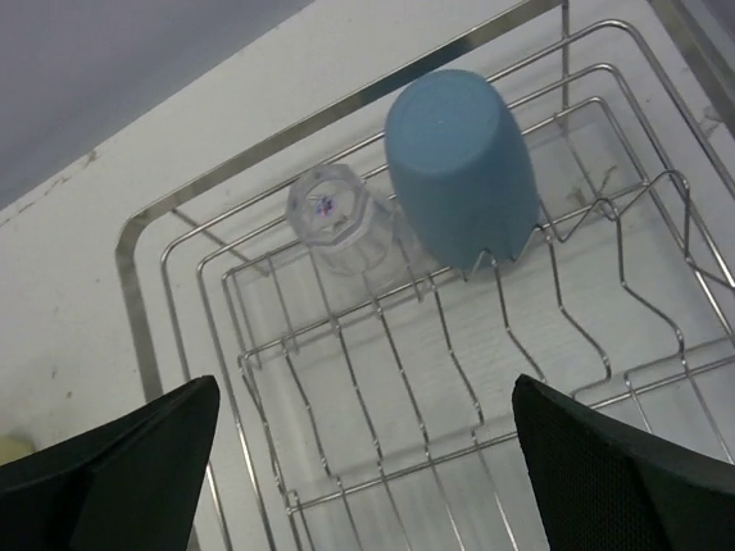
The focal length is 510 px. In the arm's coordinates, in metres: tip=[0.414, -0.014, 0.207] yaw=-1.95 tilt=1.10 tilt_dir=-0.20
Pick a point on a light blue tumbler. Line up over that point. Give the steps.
Light blue tumbler: at (459, 168)
Spot straight below the gripper: (462, 397)
Error right in the image: about 0.021 m
Error up in the image: about 0.092 m
Image right, in the arm's axes = (cos(yaw), sin(yaw)) = (cos(-1.95), sin(-1.95)) = (-0.370, -0.929)
Image up, in the arm's axes = (-sin(yaw), cos(yaw)) = (0.929, -0.370)
Move = error right * image right + error up * image up = 0.021 * (-0.370, -0.929) + 0.092 * (0.929, -0.370) = (0.078, -0.054) m
Goal = tip + move = (0.414, -0.014) + (0.078, -0.054) = (0.492, -0.068) m
Distance to move = sqrt(0.078^2 + (-0.054)^2) = 0.095 m
Already lined up (within 0.02 m)? 0.095 >= 0.02, so no
